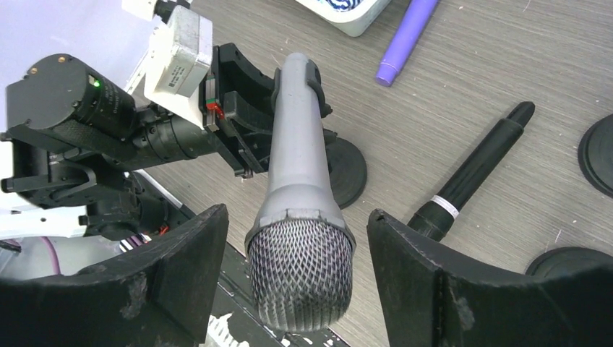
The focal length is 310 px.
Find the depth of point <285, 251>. ~114 mm
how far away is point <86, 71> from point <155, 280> ~196 mm
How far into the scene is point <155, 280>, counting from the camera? ~80 mm
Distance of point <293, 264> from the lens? ~111 mm
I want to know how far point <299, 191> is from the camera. ~140 mm
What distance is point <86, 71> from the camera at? ~210 mm
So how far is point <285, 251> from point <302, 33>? ~495 mm
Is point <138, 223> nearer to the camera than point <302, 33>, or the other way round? point <138, 223>
